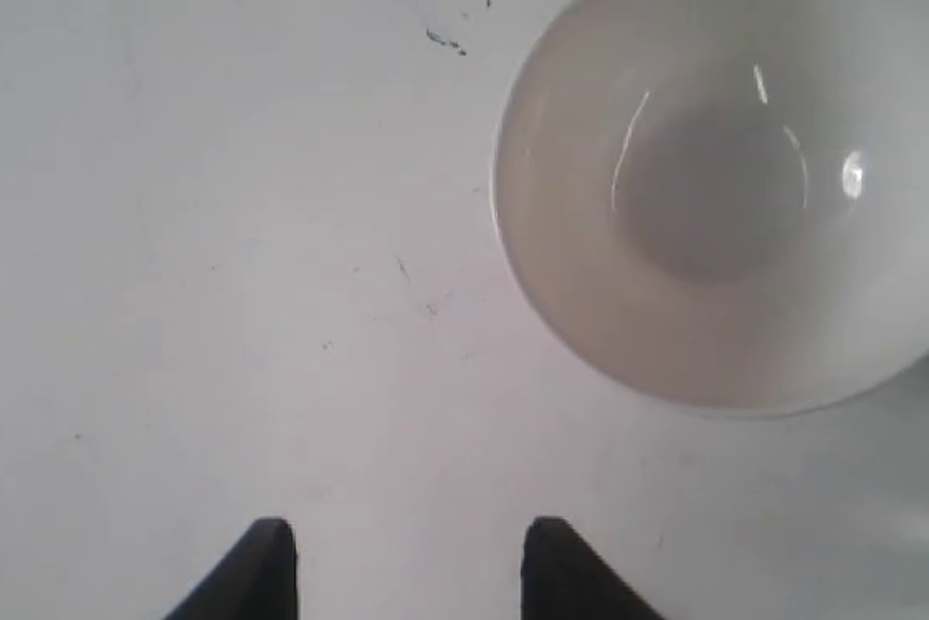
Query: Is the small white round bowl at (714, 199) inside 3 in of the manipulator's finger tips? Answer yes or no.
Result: no
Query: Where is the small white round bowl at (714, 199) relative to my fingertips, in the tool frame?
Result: 3.5 in to the right, 1.3 in up and 5.2 in forward
